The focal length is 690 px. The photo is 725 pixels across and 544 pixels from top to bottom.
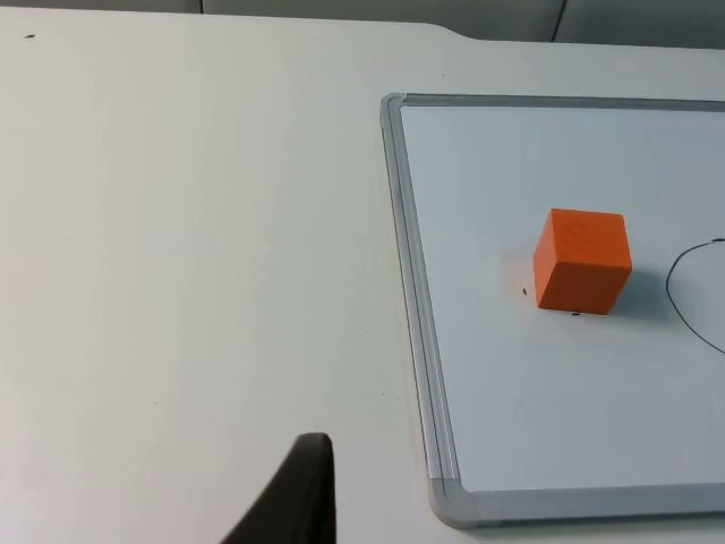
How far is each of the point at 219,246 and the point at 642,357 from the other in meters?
0.302

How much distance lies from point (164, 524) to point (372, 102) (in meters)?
0.408

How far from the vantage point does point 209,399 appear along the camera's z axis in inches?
16.69

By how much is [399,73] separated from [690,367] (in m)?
0.377

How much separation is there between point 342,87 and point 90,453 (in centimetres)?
39.6

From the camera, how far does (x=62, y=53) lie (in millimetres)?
642

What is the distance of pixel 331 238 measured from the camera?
51.9 cm

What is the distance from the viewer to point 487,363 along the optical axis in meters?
0.451

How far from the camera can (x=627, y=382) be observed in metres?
0.449

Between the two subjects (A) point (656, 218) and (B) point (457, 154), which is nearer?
(A) point (656, 218)

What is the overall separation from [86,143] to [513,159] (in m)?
0.351

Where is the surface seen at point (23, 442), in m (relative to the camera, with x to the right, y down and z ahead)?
(-0.194, 0.089, 0.397)

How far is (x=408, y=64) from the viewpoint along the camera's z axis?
26.76 inches

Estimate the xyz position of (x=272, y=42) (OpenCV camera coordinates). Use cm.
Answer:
(-9.1, -23.7, 68.3)

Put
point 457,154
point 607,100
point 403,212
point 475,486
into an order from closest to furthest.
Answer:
point 475,486 → point 403,212 → point 457,154 → point 607,100

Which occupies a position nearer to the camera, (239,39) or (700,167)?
(700,167)

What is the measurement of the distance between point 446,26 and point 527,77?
0.147 meters

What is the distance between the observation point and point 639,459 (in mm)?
416

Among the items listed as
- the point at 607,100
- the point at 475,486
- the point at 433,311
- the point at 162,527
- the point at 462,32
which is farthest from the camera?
the point at 462,32

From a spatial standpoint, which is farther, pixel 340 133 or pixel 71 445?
pixel 340 133

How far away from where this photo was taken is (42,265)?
0.480 metres

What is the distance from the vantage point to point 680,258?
0.521m

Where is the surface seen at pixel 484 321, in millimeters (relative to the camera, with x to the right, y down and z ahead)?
(80, 25, 472)
